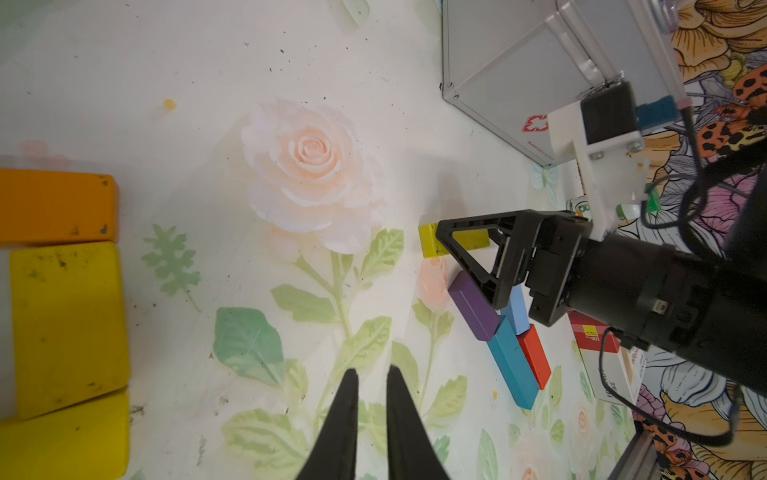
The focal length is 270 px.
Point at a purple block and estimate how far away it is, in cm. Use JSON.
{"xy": [480, 315], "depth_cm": 25.8}
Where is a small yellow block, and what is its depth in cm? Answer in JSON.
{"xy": [430, 244], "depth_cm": 24.6}
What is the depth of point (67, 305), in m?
0.11
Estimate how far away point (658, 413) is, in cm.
50.0
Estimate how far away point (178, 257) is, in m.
0.14
